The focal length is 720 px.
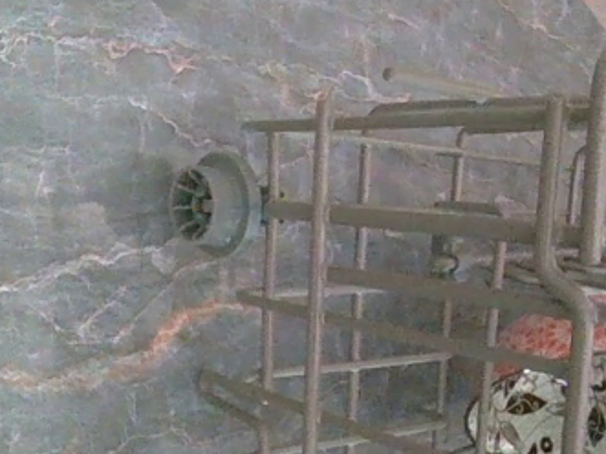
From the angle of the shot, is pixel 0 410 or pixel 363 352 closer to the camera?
pixel 0 410

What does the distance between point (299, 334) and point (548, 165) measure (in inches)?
7.04

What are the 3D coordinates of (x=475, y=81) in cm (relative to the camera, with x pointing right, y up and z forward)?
(9.2, 7.7, 38.5)

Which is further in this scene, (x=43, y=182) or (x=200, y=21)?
(x=200, y=21)

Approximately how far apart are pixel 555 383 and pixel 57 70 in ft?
0.890

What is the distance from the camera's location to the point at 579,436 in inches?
5.56

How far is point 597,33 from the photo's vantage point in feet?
1.559

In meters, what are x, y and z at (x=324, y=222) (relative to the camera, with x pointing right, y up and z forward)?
(0.006, 0.001, 0.199)

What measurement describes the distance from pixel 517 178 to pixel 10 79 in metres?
0.285

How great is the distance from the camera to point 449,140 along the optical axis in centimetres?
37.2

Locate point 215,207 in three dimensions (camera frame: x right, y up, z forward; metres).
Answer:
(-0.027, 0.006, 0.235)

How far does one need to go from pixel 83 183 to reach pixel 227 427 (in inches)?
4.37

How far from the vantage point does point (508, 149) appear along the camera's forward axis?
1.343 feet

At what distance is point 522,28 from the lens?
41.2cm

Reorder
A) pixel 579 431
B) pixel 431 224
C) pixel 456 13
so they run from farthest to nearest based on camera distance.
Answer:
pixel 456 13
pixel 431 224
pixel 579 431

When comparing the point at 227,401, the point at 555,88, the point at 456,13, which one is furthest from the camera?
the point at 555,88

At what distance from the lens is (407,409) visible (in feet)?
1.186

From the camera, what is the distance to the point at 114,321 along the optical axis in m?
0.254

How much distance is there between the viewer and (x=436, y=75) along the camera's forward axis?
36.3 centimetres

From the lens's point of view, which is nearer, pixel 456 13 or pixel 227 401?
pixel 227 401

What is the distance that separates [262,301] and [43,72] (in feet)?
0.326

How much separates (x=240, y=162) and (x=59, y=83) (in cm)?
6.1

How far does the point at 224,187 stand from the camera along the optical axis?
0.238 metres
